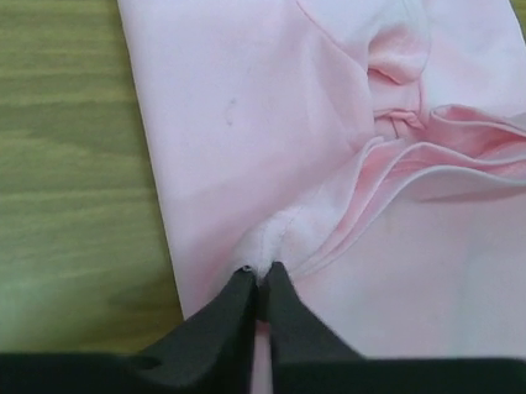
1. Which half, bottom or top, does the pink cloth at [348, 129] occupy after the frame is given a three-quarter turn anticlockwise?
bottom
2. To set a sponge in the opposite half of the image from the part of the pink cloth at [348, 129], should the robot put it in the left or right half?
left
